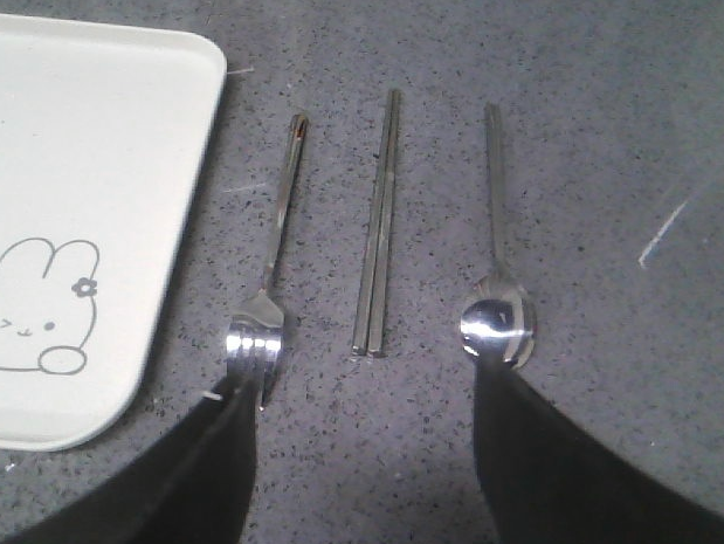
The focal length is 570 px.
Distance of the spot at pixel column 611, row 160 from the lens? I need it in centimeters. About 35.1 cm.
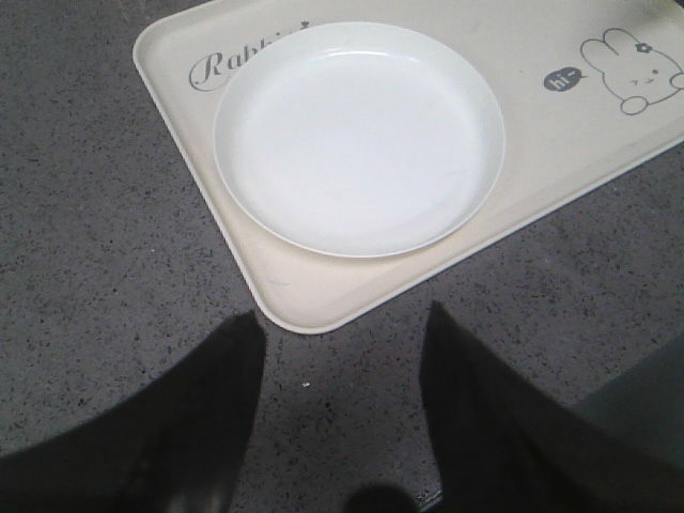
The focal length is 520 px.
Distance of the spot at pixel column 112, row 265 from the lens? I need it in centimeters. About 31.3 cm.
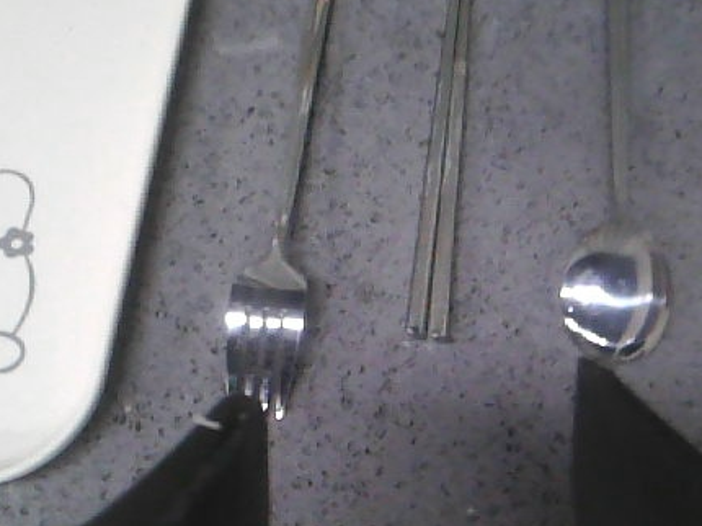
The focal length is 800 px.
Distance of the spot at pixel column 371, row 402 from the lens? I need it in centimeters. About 25.5 cm.
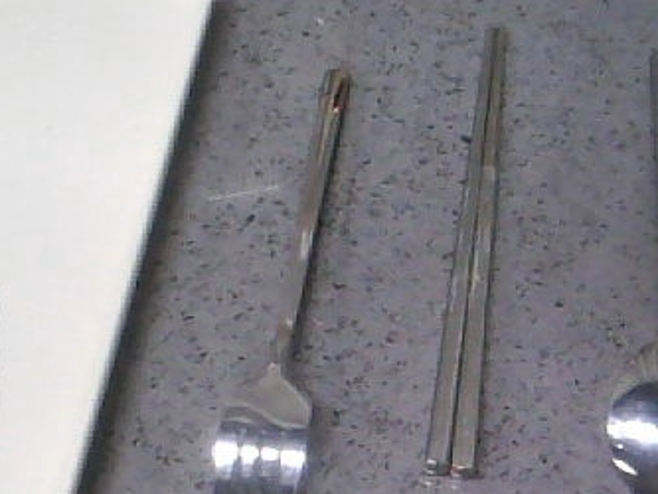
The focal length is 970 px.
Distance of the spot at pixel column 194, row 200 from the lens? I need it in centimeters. About 32.5 cm.
